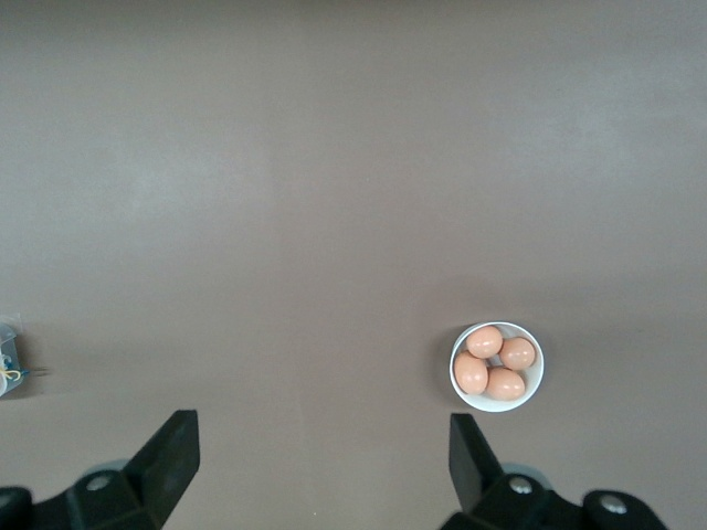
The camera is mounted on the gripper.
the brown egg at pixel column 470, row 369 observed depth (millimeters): 539
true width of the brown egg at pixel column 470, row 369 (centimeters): 4.1
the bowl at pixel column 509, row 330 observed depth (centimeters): 55.3
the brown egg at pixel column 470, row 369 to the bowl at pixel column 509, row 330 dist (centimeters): 7.4
